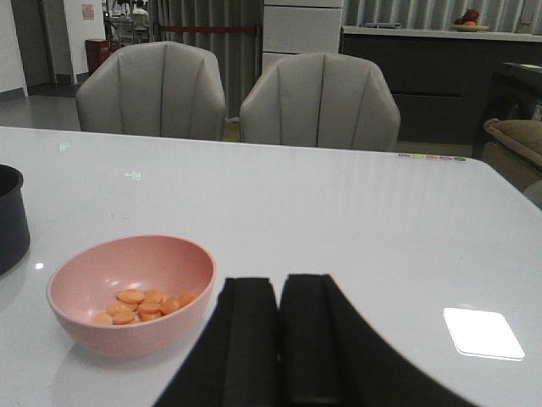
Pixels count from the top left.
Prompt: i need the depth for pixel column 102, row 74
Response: 131.9 centimetres

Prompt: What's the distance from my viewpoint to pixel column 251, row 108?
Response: 122.9 centimetres

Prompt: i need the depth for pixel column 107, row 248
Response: 39.4 centimetres

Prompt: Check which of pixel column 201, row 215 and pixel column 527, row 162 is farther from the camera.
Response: Pixel column 527, row 162

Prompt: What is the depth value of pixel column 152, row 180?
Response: 70.2 centimetres

